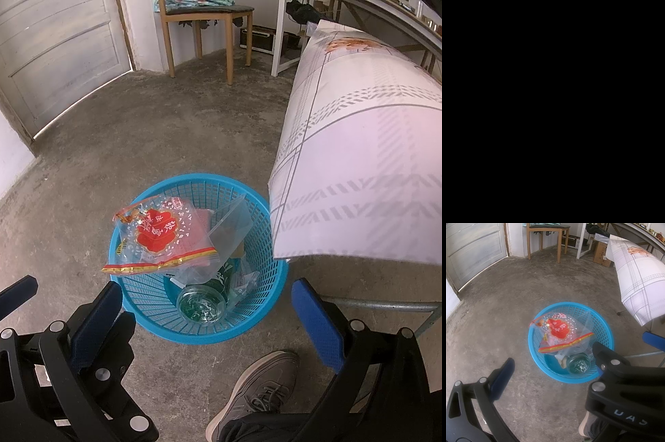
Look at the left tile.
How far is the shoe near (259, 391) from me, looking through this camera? about 11.5 inches
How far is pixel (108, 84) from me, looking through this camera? about 38.2 inches
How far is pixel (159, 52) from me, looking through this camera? about 34.7 inches
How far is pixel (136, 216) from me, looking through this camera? about 10.7 inches
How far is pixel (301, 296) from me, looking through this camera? about 3.9 inches
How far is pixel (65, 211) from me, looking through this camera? about 21.5 inches
